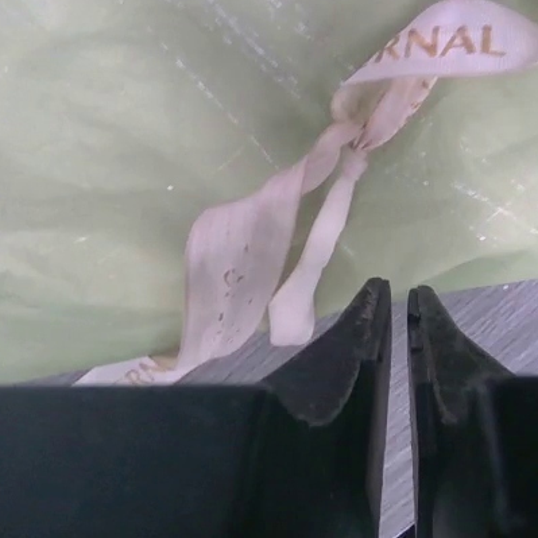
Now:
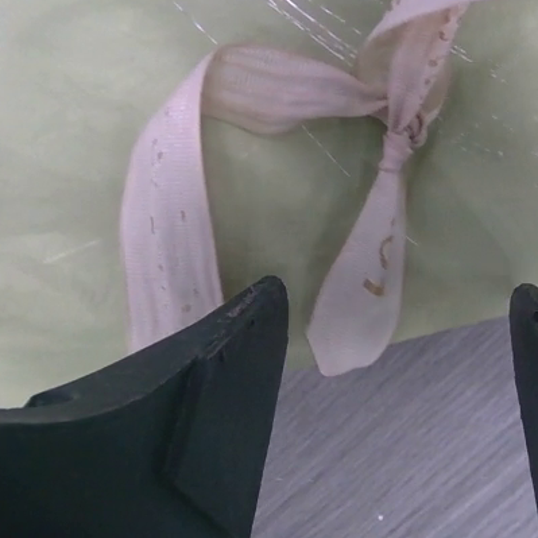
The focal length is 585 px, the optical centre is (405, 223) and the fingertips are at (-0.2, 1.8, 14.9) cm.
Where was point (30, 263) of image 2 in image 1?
[26, 253]
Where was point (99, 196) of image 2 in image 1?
[87, 200]
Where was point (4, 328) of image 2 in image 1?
[2, 302]
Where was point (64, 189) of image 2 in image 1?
[58, 193]
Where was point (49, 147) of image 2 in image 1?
[46, 158]
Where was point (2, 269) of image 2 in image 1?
[1, 257]
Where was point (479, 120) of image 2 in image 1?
[410, 155]
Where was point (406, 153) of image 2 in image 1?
[358, 176]
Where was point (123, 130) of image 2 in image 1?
[110, 147]
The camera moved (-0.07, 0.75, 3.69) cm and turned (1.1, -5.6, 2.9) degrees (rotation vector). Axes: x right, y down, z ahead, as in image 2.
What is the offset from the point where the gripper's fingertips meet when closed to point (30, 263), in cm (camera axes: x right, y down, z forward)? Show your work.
Same point in image 1: (26, 253)
Lens distortion: small
Without the rotation = (26, 253) rotated by (-1.1, 5.6, -2.9) degrees = (104, 279)
Parallax in x = 104 − 30 = 74 px
Pixels from centre = 104 − 405 = -301 px
Depth = (focal length × move right − pixels from centre × move ahead) ÷ parallax = (585 × (-0.07) − (-301) × 3.69) ÷ 74 = (-40.95 − (-1110.69)) ÷ 74 = 1069.74 ÷ 74 = 14.5 cm
Right of the camera = (x − centre x) × depth ÷ focal length = (30 − 405) × 14.5 ÷ 585 = -9.3 cm
Down from the camera = (y − centre y) × depth ÷ focal length = (263 − 223) × 14.5 ÷ 585 = 1.0 cm
From the fingertips = (right, down, depth) − fingertips = (-9.3, 1.0, 14.5) − (-0.2, 1.8, 14.9) = (-9.1, -0.8, -0.4) cm
Is that point where the fingertips would close? no
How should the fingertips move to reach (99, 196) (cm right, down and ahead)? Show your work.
Same point in image 1: (87, 200)
Lens distortion: small
Without the rotation = (87, 200) rotated by (-1.1, 5.6, -2.9) degrees = (157, 226)
Parallax in x = 157 − 99 = 58 px
Pixels from centre = 157 − 405 = -248 px
Depth = (focal length × move right − pixels from centre × move ahead) ÷ parallax = (585 × (-0.07) − (-248) × 3.69) ÷ 58 = (-40.95 − (-915.12)) ÷ 58 = 874.17 ÷ 58 = 15.1 cm
Right of the camera = (x − centre x) × depth ÷ focal length = (99 − 405) × 15.1 ÷ 585 = -7.9 cm
Down from the camera = (y − centre y) × depth ÷ focal length = (196 − 223) × 15.1 ÷ 585 = -0.7 cm
From the fingertips = (right, down, depth) − fingertips = (-7.9, -0.7, 15.1) − (-0.2, 1.8, 14.9) = (-7.7, -2.5, 0.2) cm
Is that point where the fingertips would close? no
